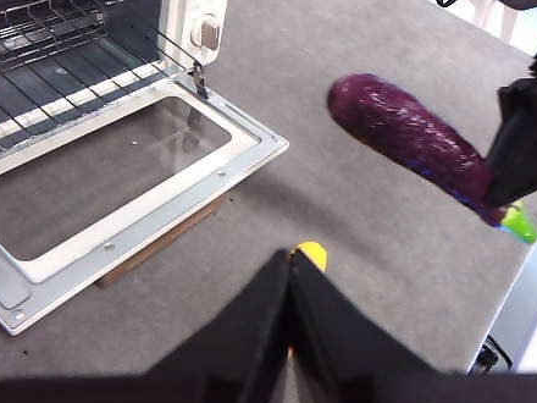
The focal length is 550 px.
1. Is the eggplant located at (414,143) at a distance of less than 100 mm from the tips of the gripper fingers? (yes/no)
no
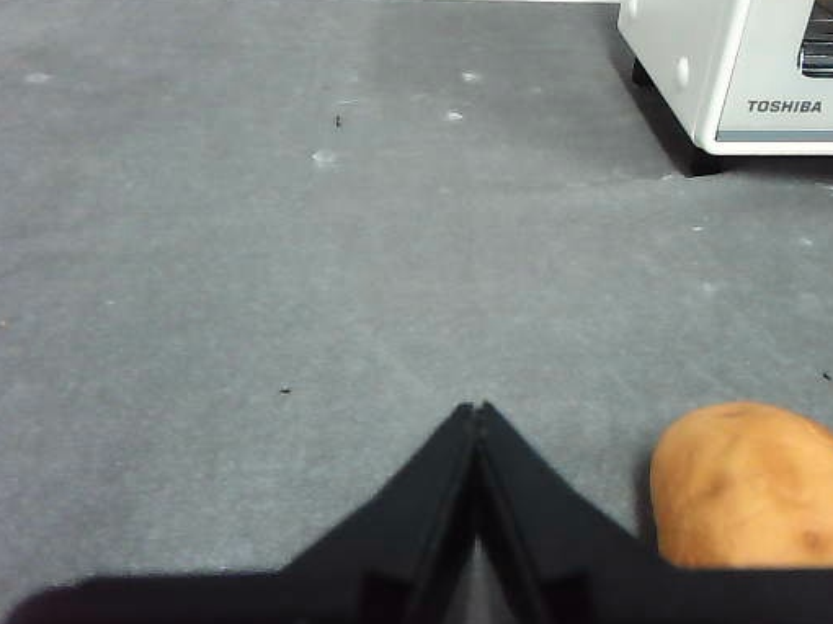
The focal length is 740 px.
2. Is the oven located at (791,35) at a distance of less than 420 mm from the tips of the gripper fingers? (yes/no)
yes
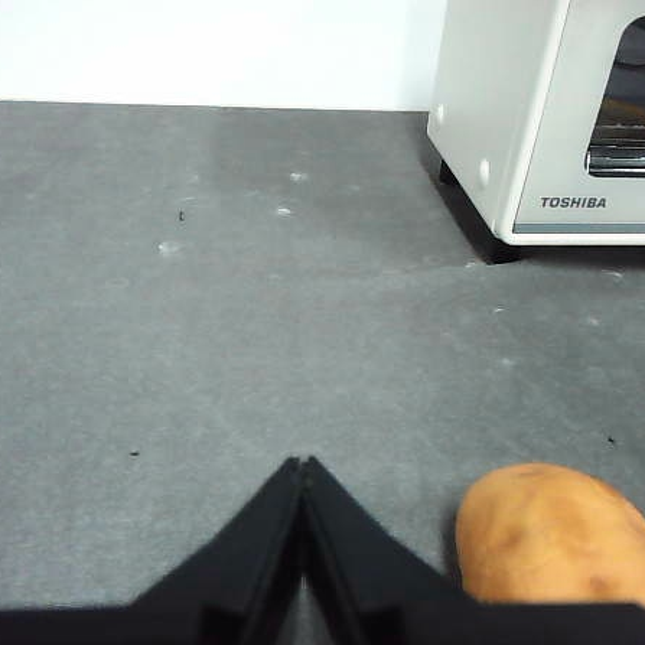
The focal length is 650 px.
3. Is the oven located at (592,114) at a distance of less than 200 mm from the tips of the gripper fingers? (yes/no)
no
